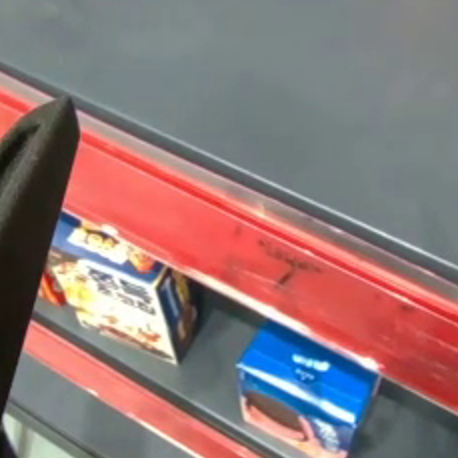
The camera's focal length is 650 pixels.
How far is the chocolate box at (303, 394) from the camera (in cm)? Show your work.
True size ~ 10.0 cm
Edges: (239, 362), (360, 423)
Size in pixels = sqrt((360 - 239)**2 + (423 - 362)**2) = 136 px
Distance = focal length * true size / size in pixels = 650 * 10.0 / 136 = 47.8 cm
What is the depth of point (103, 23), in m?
0.313
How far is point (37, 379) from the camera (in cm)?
86.8
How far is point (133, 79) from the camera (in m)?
0.291
